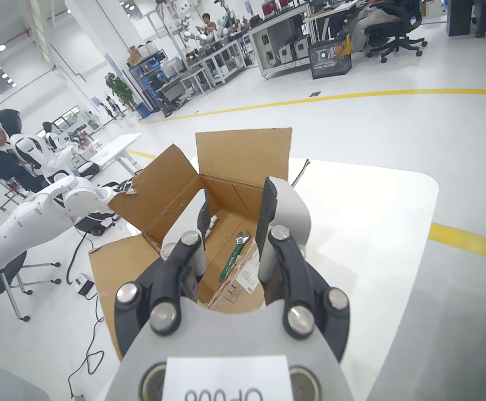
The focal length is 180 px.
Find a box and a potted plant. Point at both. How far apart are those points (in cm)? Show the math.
Box: at (235, 160), depth ≈ 41.5 cm
Potted plant: at (119, 88), depth ≈ 498.0 cm
Offset across the image ≈ 437.3 cm
Depth offset = 498.0 - 41.5 = 456.5 cm
Straight-line distance = sqrt(offset across the image^2 + depth offset^2) = sqrt(437.3^2 + 456.5^2) = 632.2 cm
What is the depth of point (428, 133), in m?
1.18
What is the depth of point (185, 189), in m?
0.49
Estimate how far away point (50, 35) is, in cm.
424.1
